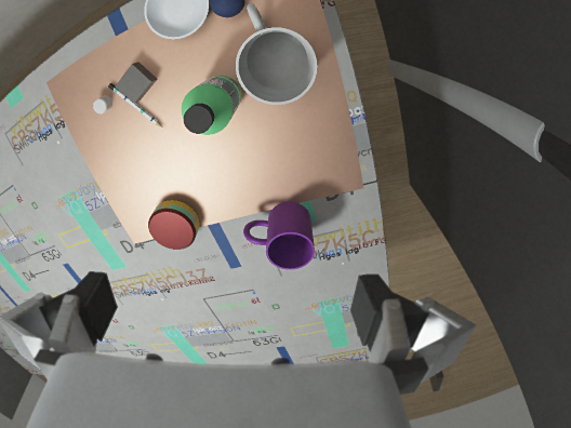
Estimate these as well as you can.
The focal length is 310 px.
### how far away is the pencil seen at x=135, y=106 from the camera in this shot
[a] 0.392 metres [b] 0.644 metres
a

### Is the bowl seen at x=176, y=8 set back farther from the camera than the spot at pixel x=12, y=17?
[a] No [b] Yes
a

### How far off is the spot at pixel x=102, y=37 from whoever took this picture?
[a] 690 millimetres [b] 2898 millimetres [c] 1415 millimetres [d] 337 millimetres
d

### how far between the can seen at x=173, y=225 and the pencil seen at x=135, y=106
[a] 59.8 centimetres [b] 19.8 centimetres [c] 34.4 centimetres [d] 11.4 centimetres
b

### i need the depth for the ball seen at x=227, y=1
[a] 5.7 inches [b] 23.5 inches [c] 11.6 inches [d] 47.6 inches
c

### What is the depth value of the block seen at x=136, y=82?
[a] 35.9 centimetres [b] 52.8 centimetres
a

